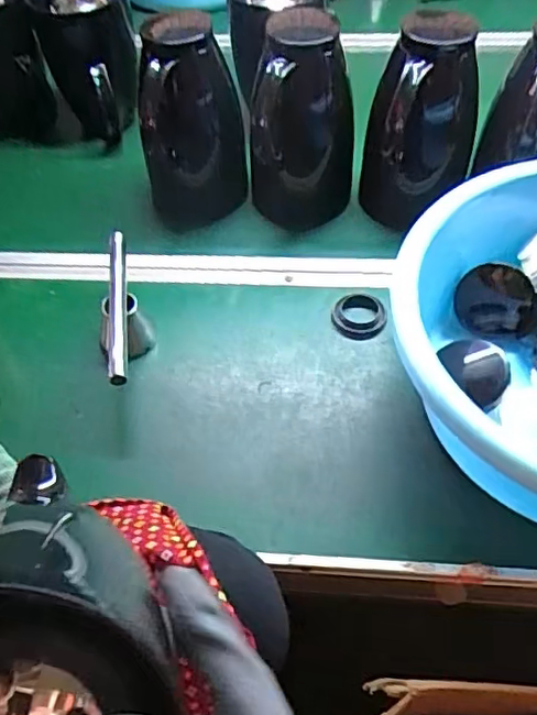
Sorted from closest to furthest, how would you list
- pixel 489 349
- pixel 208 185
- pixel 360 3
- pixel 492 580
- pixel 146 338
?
pixel 492 580 < pixel 489 349 < pixel 146 338 < pixel 208 185 < pixel 360 3

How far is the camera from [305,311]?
2.313ft

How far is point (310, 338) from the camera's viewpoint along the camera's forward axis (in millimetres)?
684

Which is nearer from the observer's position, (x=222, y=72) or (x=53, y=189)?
(x=222, y=72)

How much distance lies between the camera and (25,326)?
0.708 metres

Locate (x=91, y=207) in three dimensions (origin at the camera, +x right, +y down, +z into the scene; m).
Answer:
(-0.238, -0.201, 0.872)

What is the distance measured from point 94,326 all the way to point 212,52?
31.3cm

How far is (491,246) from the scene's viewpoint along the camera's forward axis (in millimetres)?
662

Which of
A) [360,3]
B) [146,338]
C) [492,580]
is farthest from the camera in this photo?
[360,3]

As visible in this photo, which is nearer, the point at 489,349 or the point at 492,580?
the point at 492,580

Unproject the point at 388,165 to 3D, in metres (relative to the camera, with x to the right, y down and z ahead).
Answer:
(0.132, -0.210, 0.720)

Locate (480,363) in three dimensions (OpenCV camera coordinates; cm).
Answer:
(20.7, 0.6, 63.5)

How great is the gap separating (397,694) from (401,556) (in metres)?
0.113

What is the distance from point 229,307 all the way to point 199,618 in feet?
1.638

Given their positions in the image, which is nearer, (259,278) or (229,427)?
(229,427)

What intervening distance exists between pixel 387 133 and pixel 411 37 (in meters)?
0.089

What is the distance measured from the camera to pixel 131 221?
0.881 meters

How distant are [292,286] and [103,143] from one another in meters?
0.357

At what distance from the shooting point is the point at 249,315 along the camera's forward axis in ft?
2.349

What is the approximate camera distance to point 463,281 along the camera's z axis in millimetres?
662

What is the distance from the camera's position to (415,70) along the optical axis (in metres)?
0.640

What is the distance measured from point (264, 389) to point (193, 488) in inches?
4.98

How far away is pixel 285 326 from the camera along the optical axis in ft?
2.295
